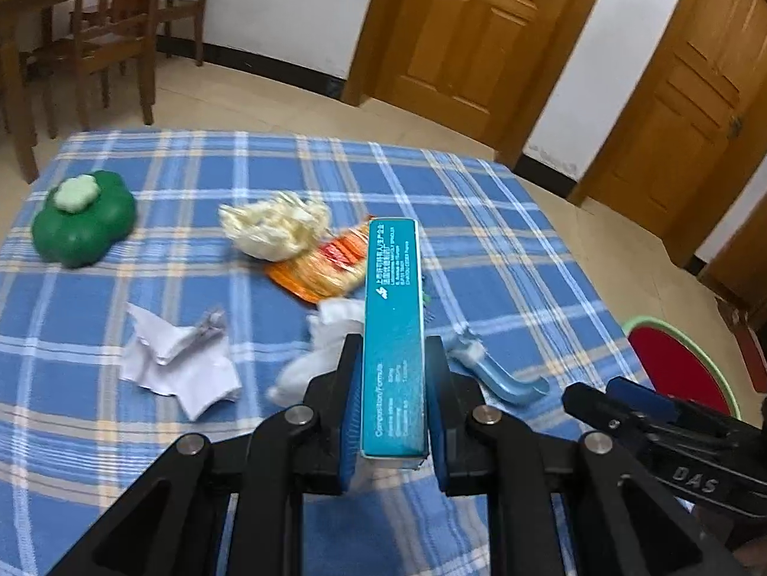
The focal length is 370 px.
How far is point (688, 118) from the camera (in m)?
1.500
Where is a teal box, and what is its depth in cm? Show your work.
Position in the image: (394, 335)
Opposite edges: (364, 342), (424, 342)
Size in the image = 424 - 364 = 60 px
Actual size ≈ 1.9 cm
Distance from the camera = focal length · actual size / size in the image = 370 · 1.9 / 60 = 11.7 cm
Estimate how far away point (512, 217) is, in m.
0.392
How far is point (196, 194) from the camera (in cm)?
27.4
